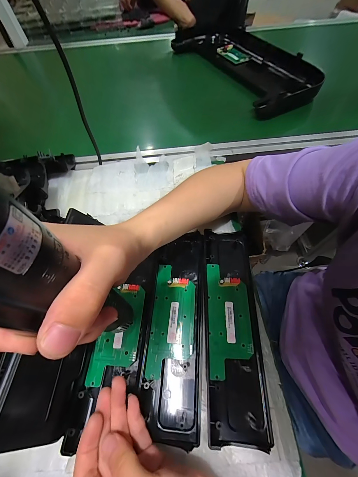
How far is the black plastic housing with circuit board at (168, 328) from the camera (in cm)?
26.4
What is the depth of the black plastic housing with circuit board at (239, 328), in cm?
26.5
